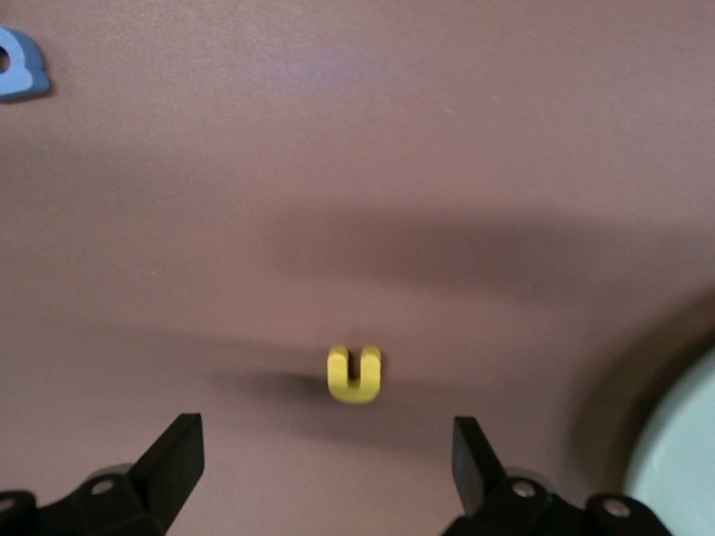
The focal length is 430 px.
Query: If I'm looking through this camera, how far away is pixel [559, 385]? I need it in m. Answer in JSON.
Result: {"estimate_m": 0.193}
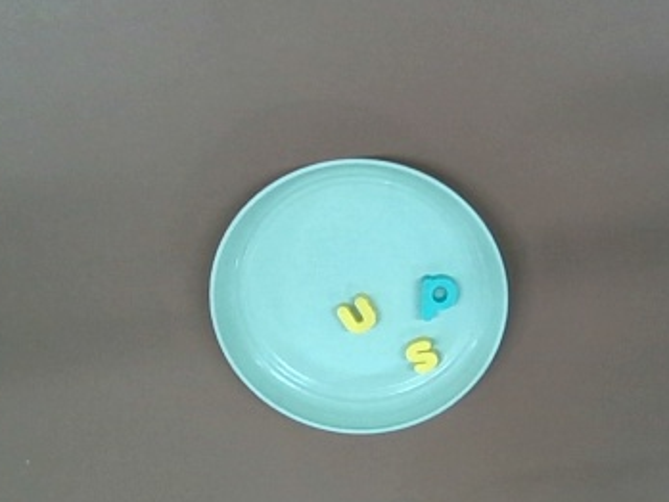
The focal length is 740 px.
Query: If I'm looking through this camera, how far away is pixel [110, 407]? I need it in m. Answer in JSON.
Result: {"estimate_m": 0.566}
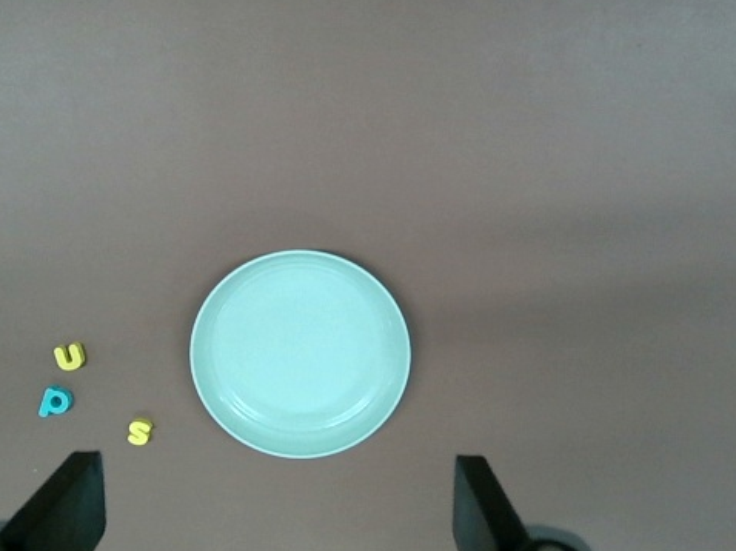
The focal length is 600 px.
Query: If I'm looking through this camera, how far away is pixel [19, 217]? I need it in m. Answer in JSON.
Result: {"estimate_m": 0.512}
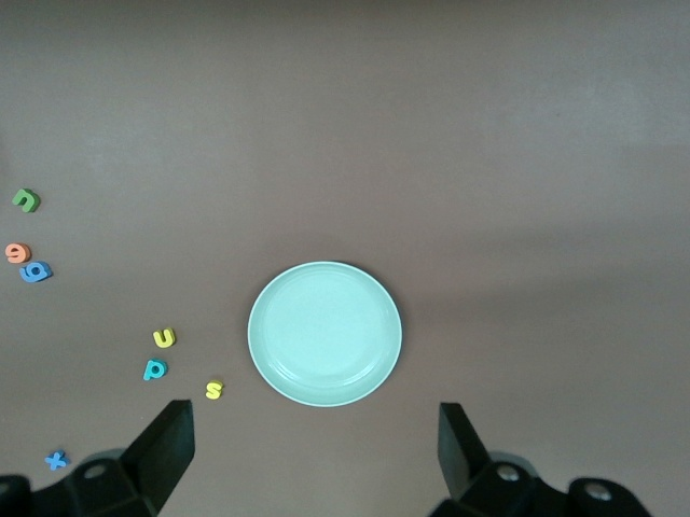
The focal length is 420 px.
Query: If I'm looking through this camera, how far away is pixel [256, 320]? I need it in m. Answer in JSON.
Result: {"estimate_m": 0.538}
